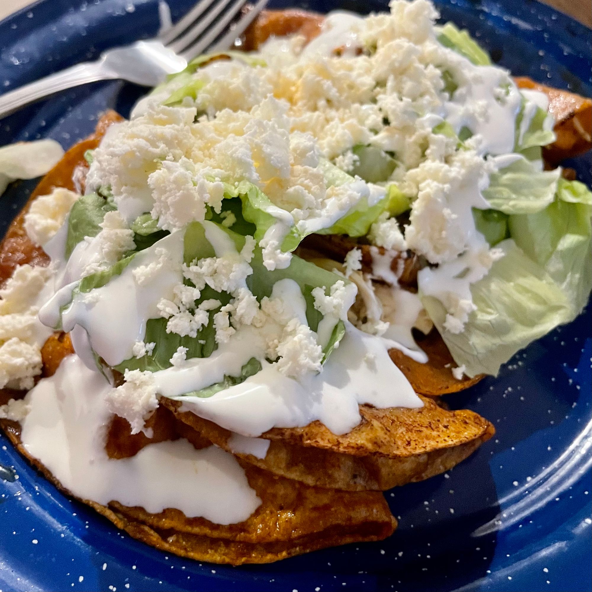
How far into the scene is the fried tortilla at 318,448, counting from the camera? Give it in millimetres. Number only. Answer: 218
What's the biggest dimension of the fried tortilla at 318,448? Give it in millimetres. Number only. Answer: 125
